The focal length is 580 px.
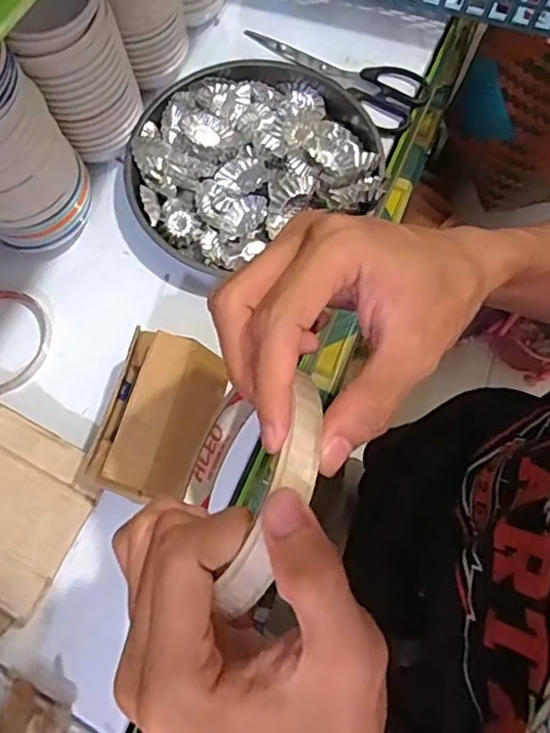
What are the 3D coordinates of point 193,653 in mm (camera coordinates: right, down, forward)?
(-25, 78, 192)

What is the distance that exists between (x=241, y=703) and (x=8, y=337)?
0.359 m

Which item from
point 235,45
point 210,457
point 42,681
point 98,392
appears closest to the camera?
point 210,457

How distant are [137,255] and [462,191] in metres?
0.533

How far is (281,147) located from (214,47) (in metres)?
0.156

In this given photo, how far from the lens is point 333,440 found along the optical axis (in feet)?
0.685

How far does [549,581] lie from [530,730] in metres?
0.063

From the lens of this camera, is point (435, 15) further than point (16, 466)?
Yes

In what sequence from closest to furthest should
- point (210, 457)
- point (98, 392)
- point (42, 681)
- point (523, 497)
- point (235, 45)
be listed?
point (210, 457) → point (523, 497) → point (42, 681) → point (98, 392) → point (235, 45)

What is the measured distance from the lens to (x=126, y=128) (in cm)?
48.9

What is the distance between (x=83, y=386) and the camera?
458 millimetres

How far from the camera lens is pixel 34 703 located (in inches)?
15.86

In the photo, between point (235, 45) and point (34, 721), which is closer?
point (34, 721)

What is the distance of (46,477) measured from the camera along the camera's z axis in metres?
0.411

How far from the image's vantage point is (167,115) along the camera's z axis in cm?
48.3

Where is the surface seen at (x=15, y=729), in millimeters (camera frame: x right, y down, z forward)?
(-151, 198, 385)

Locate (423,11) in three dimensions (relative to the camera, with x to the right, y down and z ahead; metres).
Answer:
(0.154, -0.366, 0.539)

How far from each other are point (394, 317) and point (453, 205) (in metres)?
0.691

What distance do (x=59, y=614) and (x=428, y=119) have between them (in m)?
0.611

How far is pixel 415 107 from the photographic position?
1.675 ft

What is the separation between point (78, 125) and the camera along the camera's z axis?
42.8 centimetres

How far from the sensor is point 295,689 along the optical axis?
196mm

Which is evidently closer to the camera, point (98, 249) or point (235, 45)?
point (98, 249)
